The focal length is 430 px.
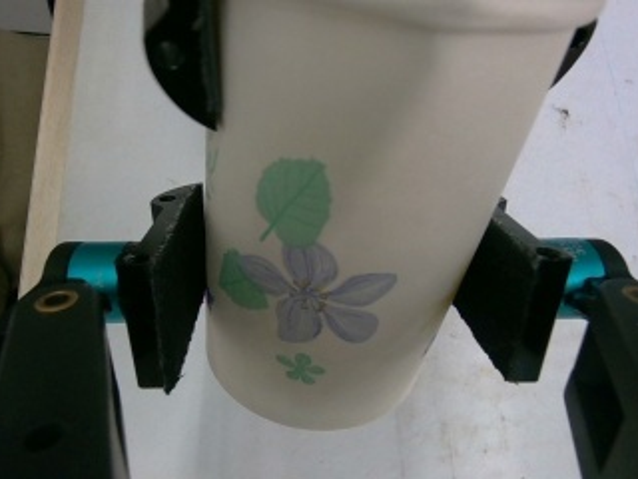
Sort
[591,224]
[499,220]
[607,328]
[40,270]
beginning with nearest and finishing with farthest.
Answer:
[607,328] → [499,220] → [40,270] → [591,224]

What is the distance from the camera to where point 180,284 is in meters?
0.080

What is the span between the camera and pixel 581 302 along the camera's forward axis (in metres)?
0.076

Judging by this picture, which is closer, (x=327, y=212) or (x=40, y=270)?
(x=327, y=212)

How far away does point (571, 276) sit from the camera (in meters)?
0.076

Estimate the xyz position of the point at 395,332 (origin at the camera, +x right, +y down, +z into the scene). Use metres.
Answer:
(0.015, 0.018, 0.085)

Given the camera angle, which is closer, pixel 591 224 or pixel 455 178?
pixel 455 178

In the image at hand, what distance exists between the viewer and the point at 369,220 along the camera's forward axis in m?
0.070

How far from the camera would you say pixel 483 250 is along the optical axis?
8.9 cm

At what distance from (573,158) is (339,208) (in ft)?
0.756

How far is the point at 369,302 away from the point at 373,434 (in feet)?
0.414

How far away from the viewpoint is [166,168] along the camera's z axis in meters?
0.189

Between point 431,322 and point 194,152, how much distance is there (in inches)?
5.58

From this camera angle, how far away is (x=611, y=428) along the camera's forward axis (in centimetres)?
6.7

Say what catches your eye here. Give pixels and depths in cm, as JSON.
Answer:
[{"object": "cup", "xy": [345, 200], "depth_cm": 6.8}]

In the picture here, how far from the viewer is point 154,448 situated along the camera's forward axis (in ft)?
0.526

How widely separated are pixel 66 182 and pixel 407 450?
0.601 feet

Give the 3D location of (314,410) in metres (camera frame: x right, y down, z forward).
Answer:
(-0.001, 0.036, 0.092)
